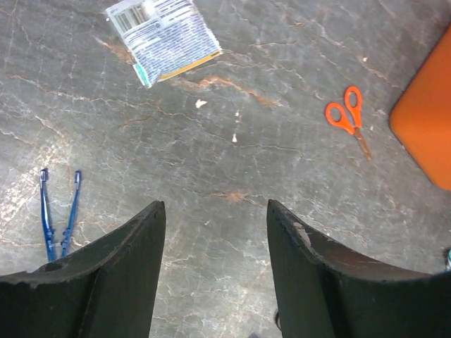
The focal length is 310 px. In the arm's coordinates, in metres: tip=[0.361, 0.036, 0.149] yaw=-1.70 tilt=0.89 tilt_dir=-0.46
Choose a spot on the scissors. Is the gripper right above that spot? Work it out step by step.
Scissors: at (342, 123)
Spot straight below the gripper: (161, 183)
Error right in the picture ≈ 0.201 m
Error up in the picture ≈ 0.058 m
Picture right, in the arm's axes = (cos(yaw), sin(yaw)) = (cos(-1.70), sin(-1.70)) = (-0.129, -0.992)
Picture up, in the arm's axes = (-sin(yaw), cos(yaw)) = (0.992, -0.129)
Move = error right × picture right + error up × picture up = 0.201 × (-0.129, -0.992) + 0.058 × (0.992, -0.129) = (0.032, -0.207) m
Target = tip + move = (0.361, 0.036) + (0.032, -0.207) = (0.393, -0.171) m
Length of the move = √(0.032² + (-0.207)²) = 0.209 m
Lined up (within 0.02 m)? 0.209 ≥ 0.02, so no
